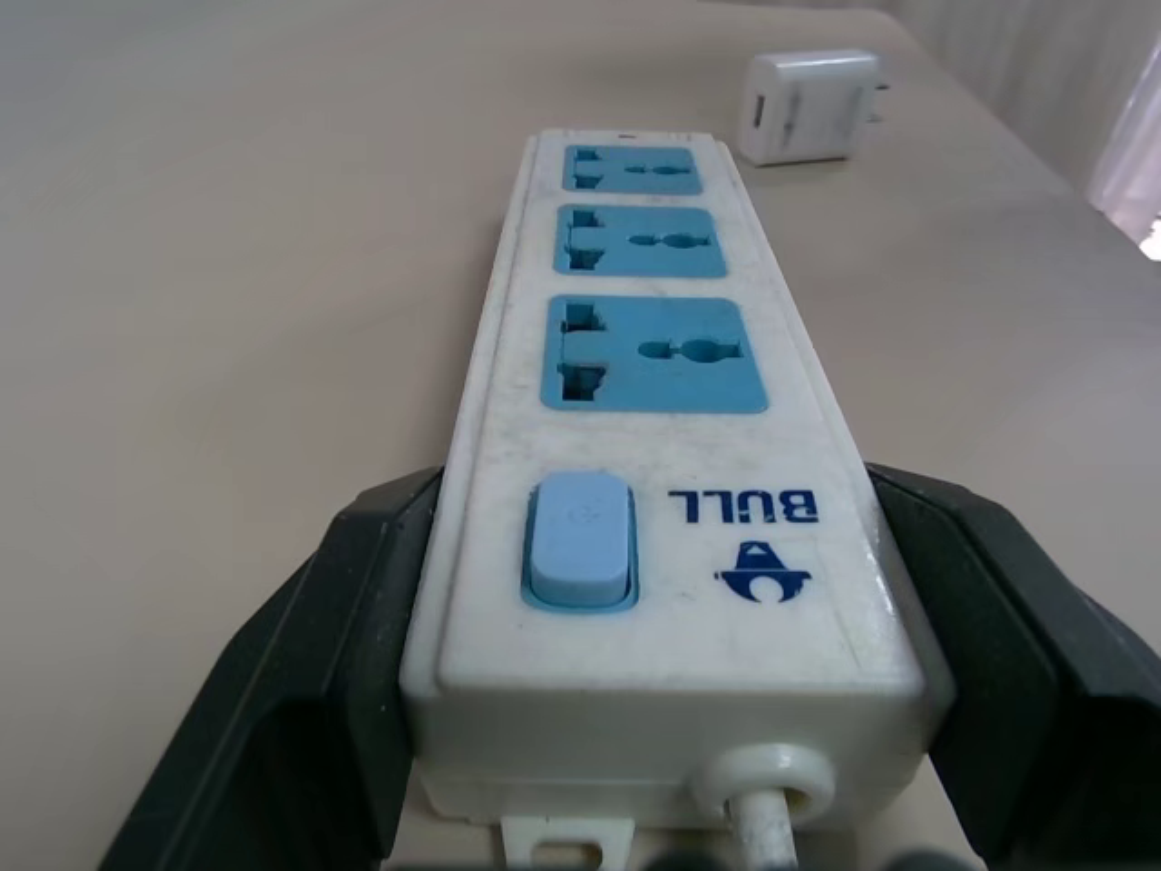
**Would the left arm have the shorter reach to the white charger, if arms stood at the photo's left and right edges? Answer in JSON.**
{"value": "no"}

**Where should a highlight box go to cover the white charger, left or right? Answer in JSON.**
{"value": "right"}

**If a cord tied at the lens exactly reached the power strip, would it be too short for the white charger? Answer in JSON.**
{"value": "yes"}

